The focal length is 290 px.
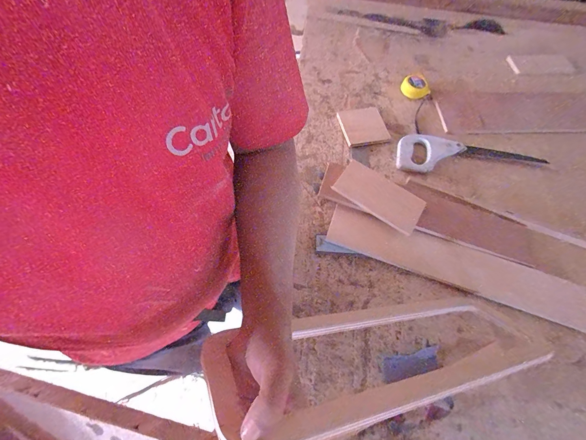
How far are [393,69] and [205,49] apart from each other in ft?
1.994

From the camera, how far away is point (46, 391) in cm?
24.5

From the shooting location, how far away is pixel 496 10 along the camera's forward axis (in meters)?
0.795

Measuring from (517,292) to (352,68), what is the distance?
2.146 feet

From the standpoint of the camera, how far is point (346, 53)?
31.86 inches

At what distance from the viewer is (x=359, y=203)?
55.9 cm

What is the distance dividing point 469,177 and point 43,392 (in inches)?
29.17

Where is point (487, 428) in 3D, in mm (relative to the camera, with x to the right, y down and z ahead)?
(299, 320, 440)

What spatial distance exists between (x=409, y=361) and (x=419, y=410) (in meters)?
0.069

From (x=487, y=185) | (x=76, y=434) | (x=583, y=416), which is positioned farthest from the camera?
(x=487, y=185)

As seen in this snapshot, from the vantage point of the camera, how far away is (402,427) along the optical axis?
0.440 m

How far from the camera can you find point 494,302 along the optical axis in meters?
0.504

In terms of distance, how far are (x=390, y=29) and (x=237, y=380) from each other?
3.103ft

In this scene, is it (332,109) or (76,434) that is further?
(332,109)

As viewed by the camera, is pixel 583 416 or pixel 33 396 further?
pixel 583 416

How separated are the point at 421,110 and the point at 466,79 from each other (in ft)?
0.628

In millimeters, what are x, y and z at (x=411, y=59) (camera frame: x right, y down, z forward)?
(323, -436, 780)

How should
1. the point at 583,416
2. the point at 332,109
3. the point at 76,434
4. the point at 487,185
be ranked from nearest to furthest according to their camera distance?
the point at 76,434 < the point at 583,416 < the point at 487,185 < the point at 332,109

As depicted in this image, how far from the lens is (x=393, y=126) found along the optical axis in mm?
687

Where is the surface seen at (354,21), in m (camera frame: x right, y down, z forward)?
(0.180, -0.583, 0.843)

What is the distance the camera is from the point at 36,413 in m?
0.242

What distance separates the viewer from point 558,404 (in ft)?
1.482

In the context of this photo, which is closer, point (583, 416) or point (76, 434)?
point (76, 434)
